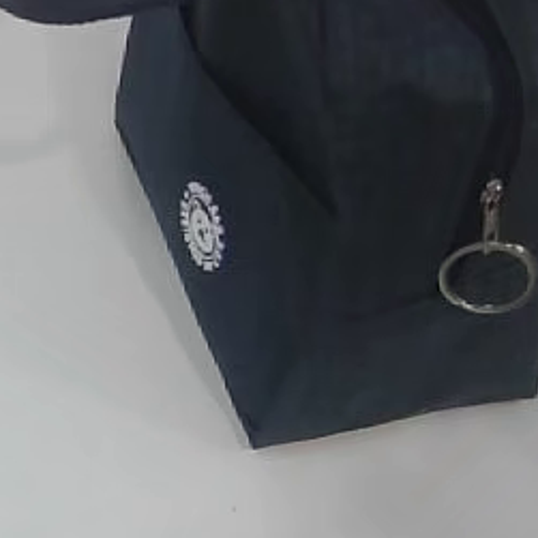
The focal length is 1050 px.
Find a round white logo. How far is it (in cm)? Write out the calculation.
Position in the image: (202, 223)
Edge pixels: (189, 183), (214, 269)
Apparent span = √((214 − 189)² + (269 − 183)²) = 90 px
True span ≈ 3.4 cm
Distance = focal length × true span ÷ apparent span = 1050 × 3.4 ÷ 90 = 39.7 cm
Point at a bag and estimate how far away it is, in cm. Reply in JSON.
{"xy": [378, 82], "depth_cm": 28.6}
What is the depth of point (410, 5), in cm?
29.3
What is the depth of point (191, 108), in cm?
37.5
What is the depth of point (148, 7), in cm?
30.8
